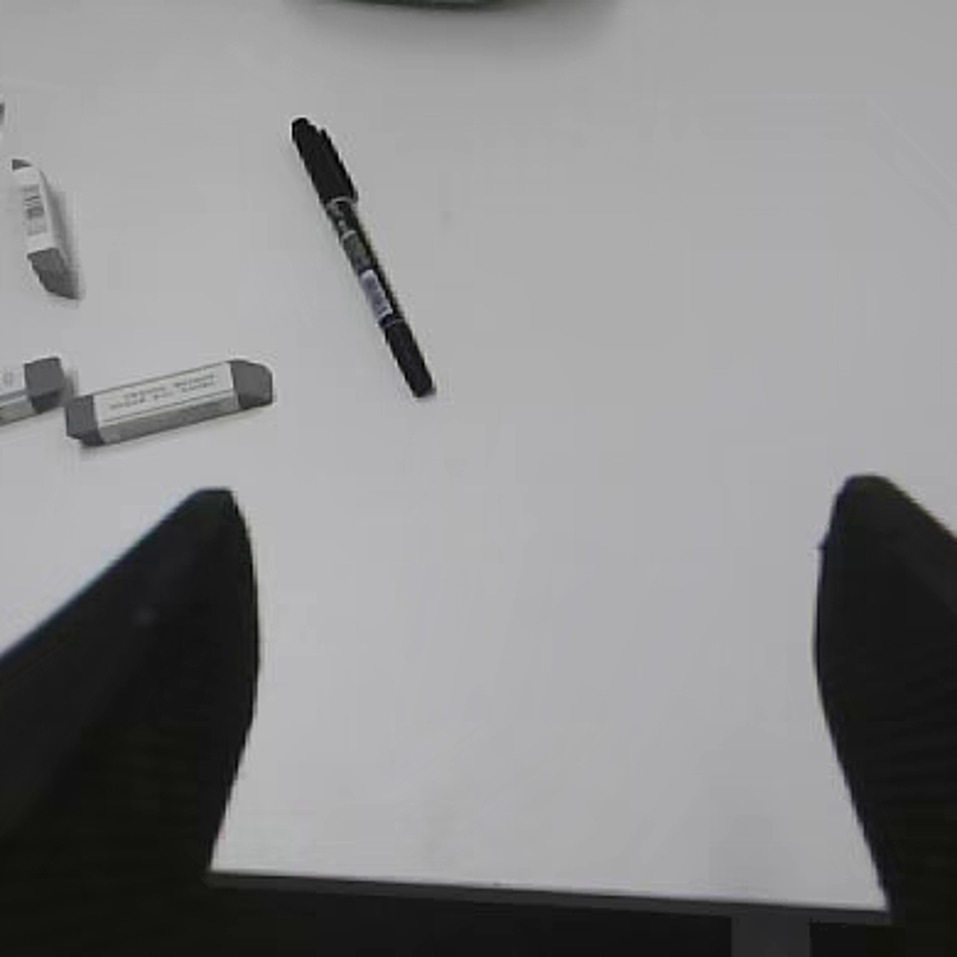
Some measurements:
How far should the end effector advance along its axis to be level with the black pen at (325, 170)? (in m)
0.342 m
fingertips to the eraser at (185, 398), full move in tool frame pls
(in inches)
4.4 in to the left / 4.4 in down / 9.9 in forward
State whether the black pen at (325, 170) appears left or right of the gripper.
Left
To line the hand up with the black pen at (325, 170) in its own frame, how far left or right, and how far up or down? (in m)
0.077 m to the left / 0.064 m down
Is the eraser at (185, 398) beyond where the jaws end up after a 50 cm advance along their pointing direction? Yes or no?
No
